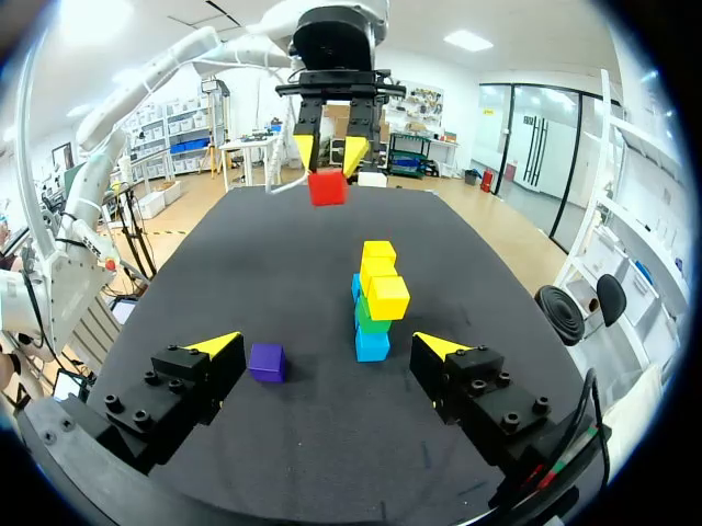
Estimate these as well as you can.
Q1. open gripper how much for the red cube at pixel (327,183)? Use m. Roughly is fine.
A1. about 0.03 m

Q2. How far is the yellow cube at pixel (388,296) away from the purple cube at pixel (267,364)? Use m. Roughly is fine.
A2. about 0.13 m

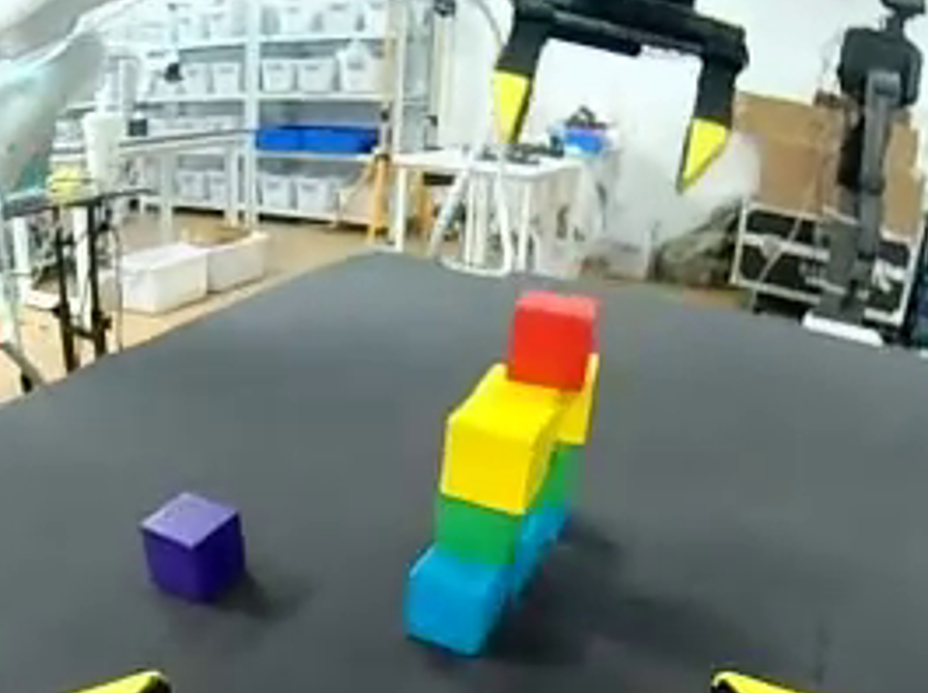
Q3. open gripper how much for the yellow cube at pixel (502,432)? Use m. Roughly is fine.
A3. about 0.03 m

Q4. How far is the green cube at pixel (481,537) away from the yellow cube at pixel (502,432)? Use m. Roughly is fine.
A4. about 0.05 m

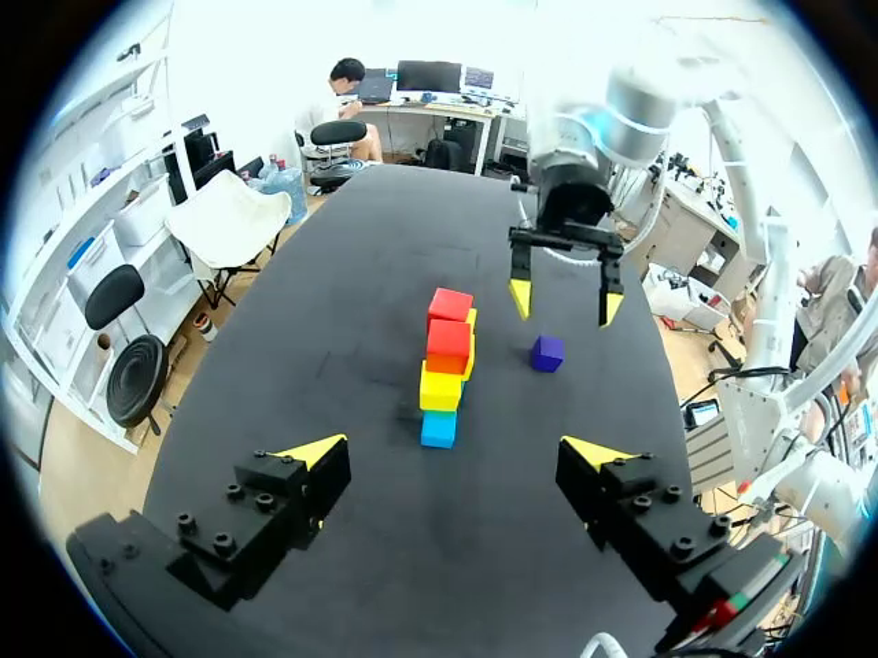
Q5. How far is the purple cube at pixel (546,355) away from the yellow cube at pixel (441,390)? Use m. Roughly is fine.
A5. about 0.16 m

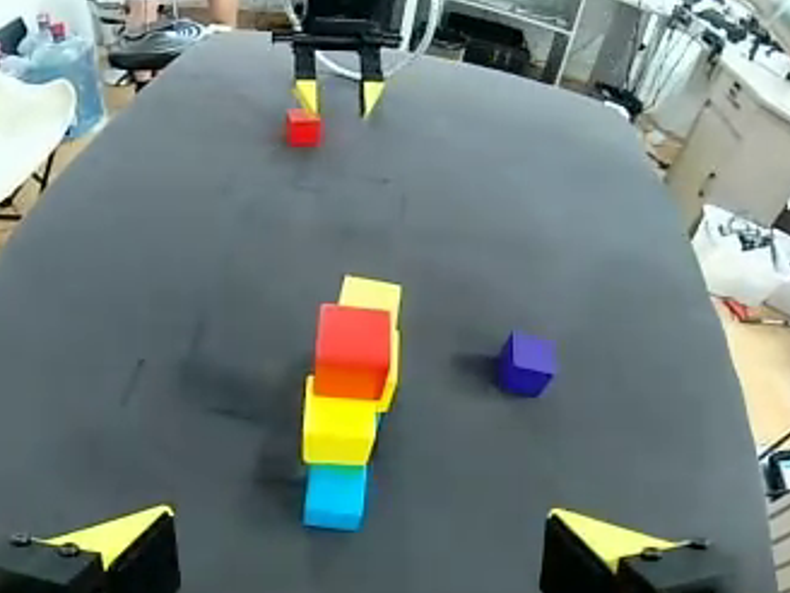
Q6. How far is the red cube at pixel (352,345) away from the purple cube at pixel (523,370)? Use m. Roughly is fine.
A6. about 0.16 m

